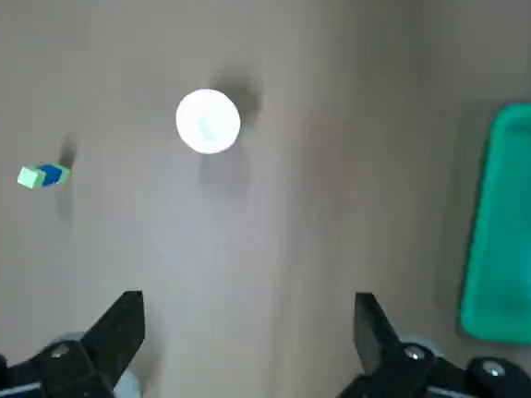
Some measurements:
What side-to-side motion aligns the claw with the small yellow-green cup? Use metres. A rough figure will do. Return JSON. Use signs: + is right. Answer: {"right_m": -0.07}
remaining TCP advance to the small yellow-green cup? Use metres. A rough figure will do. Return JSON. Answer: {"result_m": 0.28}
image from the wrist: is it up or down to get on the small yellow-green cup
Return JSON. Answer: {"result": "up"}
